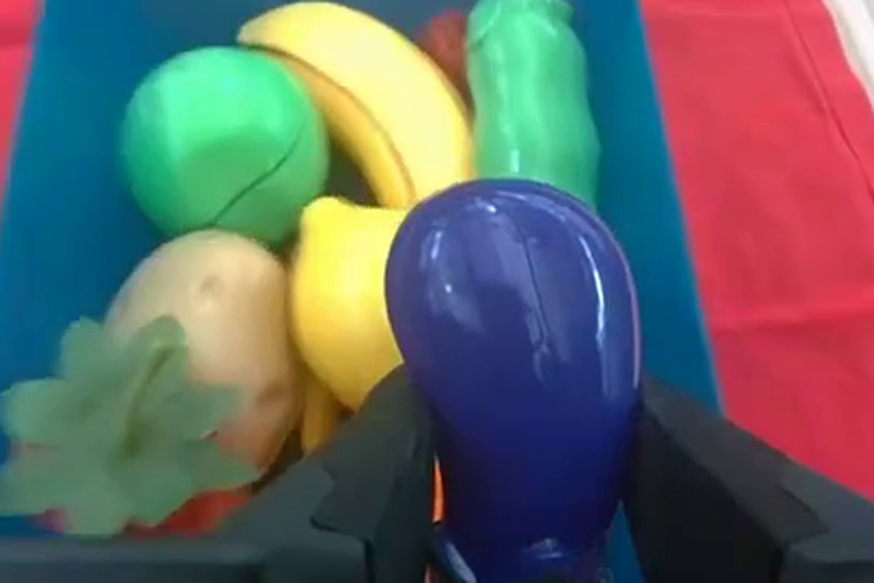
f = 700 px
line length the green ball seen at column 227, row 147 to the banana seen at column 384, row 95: 0.043 m
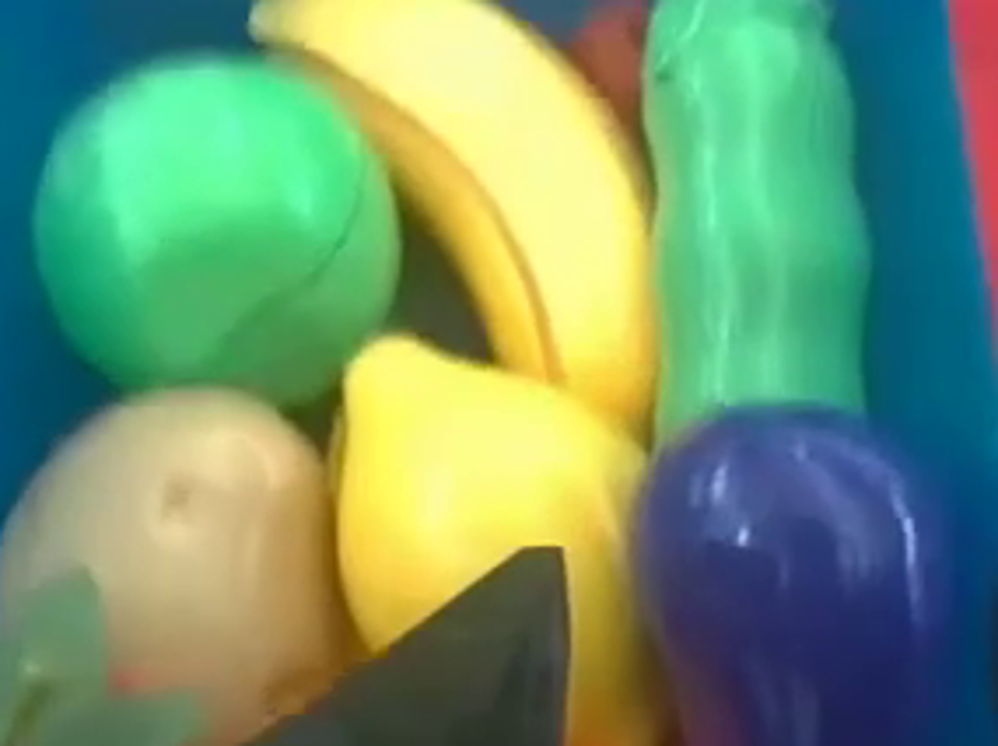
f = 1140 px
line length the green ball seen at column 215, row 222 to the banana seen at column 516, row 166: 0.043 m
